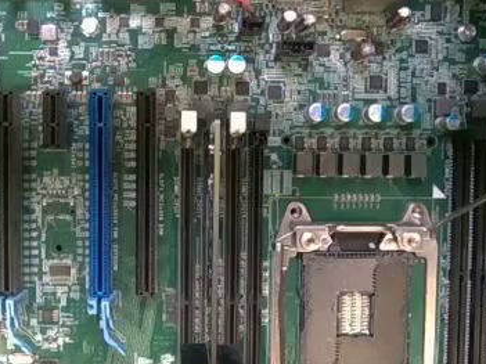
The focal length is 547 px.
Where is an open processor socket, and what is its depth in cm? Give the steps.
Position in the image: (354, 305)
Edges: (270, 305), (436, 306)
Size in the image = √((436 − 270)² + (306 − 305)²) = 166 px
True size ≈ 7.7 cm
Depth = focal length × true size ÷ size in the image = 547 × 7.7 ÷ 166 = 25.4 cm
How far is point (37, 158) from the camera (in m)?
0.246
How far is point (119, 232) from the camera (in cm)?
24.8
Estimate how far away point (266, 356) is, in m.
0.250
